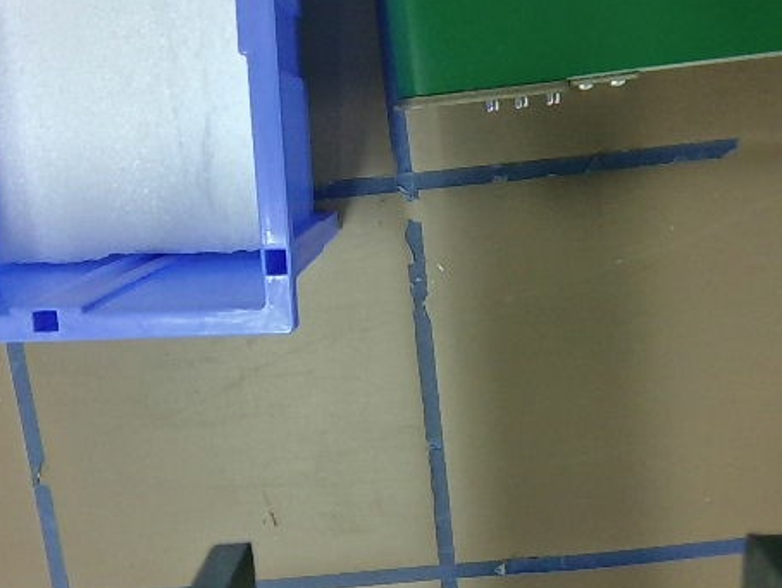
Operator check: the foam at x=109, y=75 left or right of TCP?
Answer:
Left
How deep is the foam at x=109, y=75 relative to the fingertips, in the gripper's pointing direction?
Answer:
10.0 inches
